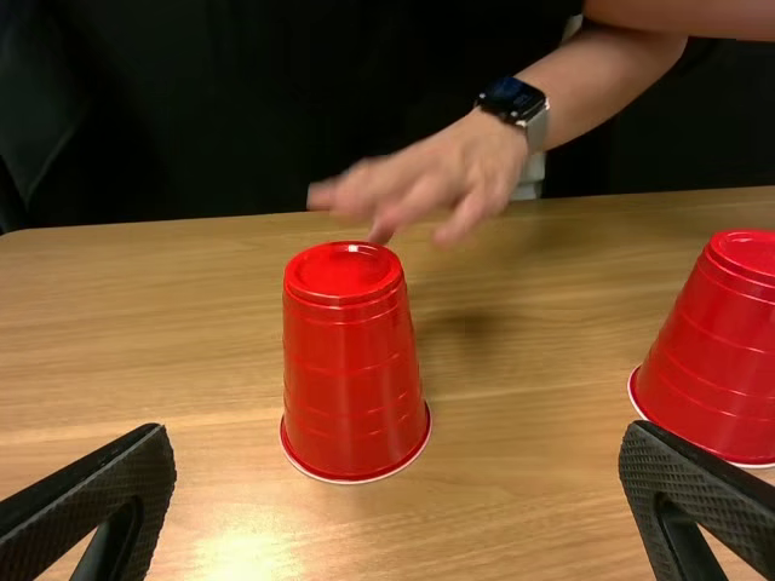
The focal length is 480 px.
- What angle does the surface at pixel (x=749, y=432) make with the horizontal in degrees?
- About 74°
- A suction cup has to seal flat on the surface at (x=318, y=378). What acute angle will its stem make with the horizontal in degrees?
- About 9°
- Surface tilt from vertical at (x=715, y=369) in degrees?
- About 10°
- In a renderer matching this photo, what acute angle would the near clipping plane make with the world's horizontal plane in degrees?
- About 59°
